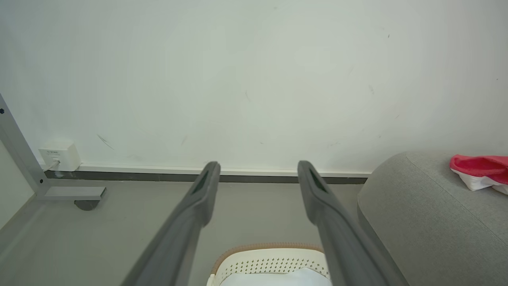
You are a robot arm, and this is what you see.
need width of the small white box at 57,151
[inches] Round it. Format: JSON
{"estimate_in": 4}
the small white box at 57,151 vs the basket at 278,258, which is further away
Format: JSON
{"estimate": "small white box"}
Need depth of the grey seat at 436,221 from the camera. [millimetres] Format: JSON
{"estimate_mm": 409}
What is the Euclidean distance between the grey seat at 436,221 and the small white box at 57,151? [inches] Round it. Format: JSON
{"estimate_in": 42}
